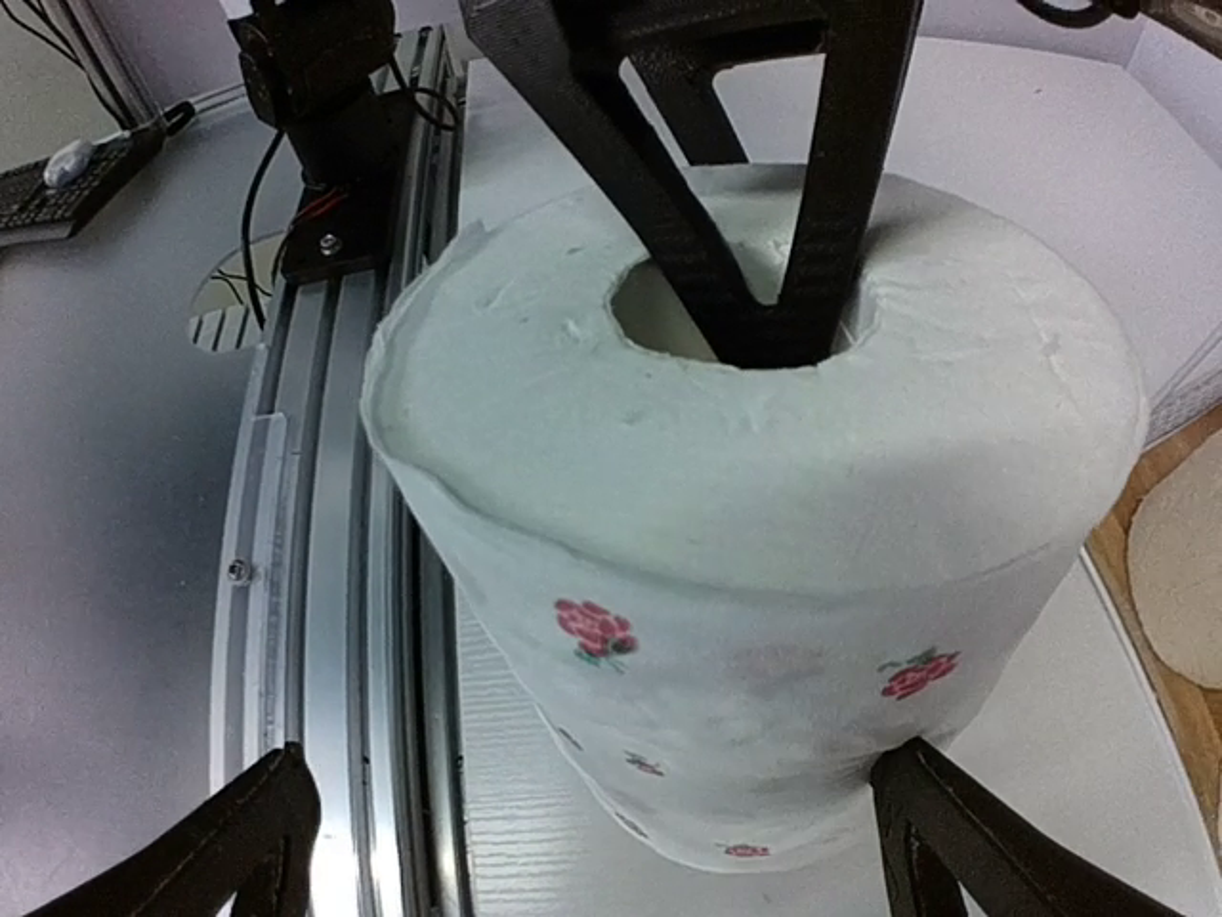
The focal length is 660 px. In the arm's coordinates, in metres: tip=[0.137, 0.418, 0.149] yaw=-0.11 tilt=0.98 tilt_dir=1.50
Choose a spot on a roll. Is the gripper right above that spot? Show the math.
Roll: at (745, 577)
Going straight down, the gripper lands at: (622, 796)
Gap right in the picture ~ 0.017 m
Gap up in the picture ~ 0.017 m
Picture right, in the arm's axes = (cos(yaw), sin(yaw)) = (cos(-0.11), sin(-0.11)) = (0.994, -0.110)
Picture up, in the arm's axes = (-sin(yaw), cos(yaw)) = (0.110, 0.994)
Move = gap right * picture right + gap up * picture up = 0.017 * (0.994, -0.110) + 0.017 * (0.110, 0.994) = (0.019, 0.015) m
Goal = tip + move = (0.137, 0.418) + (0.019, 0.015) = (0.156, 0.433) m
Distance to move = sqrt(0.019**2 + 0.015**2) = 0.024 m
Lined up (within 0.02 m)? 0.024 >= 0.02, so no
